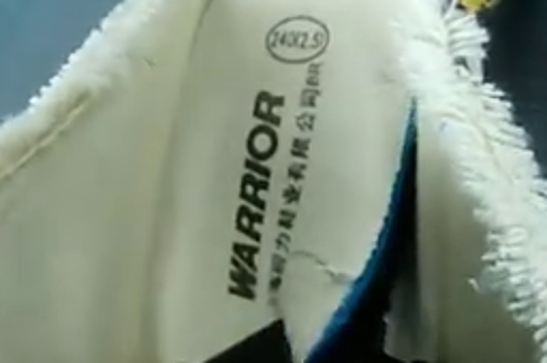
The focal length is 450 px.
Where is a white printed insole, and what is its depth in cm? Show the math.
Pixel: (283, 163)
Edges: (176, 129), (395, 179)
Size in pixels = sqrt((395 - 176)^2 + (179 - 129)^2) = 225 px
Actual size: about 5.1 cm
Distance from the camera = focal length * actual size / size in pixels = 450 * 5.1 / 225 = 10.2 cm
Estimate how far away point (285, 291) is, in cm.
9.9
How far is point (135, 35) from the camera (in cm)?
9.1
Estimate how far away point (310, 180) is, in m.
0.100
